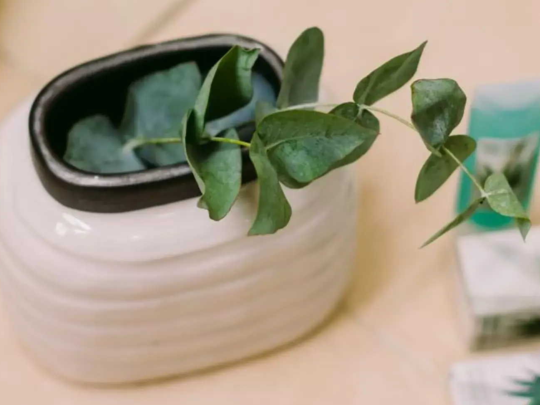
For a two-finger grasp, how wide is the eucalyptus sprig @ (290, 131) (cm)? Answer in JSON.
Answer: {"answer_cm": 6.7}
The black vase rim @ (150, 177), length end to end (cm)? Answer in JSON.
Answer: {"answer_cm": 9.1}
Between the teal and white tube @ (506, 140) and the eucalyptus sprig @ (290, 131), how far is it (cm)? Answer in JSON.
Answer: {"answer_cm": 11.4}
